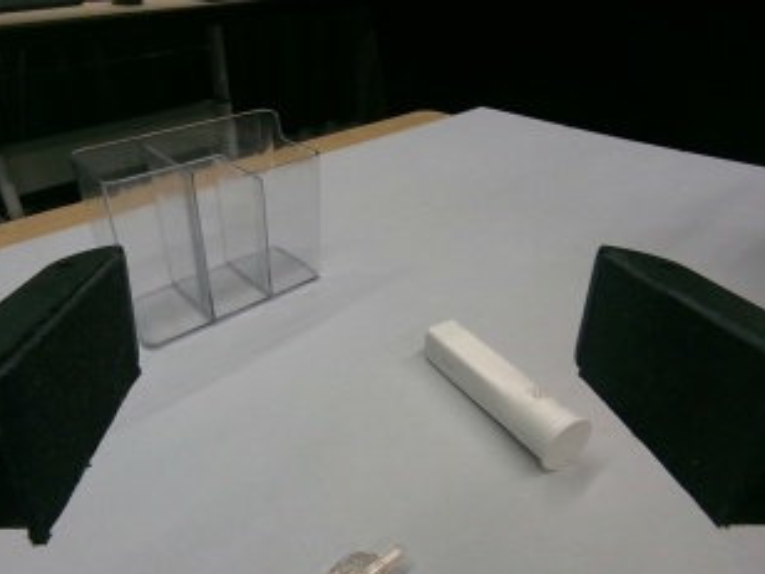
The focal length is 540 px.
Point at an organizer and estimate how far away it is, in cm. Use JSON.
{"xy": [202, 192], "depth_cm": 28.7}
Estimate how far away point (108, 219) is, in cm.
26.9
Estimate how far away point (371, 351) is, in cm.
30.5
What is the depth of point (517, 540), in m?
0.207
